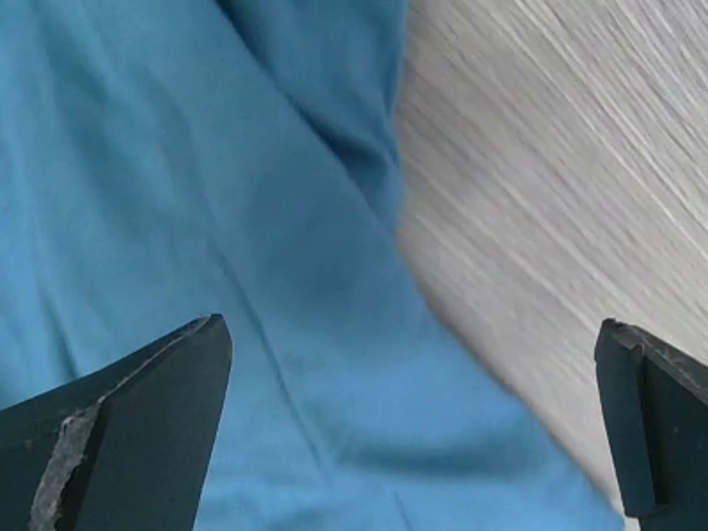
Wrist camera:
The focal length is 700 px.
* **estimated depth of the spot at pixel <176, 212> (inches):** 7.3
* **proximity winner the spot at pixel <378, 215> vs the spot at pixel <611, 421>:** spot at pixel <611, 421>
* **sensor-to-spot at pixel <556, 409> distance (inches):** 9.6
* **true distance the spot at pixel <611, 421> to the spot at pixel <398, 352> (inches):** 3.1
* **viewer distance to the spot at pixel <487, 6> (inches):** 7.4
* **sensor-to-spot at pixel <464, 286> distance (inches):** 8.6
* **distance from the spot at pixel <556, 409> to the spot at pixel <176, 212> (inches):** 5.8
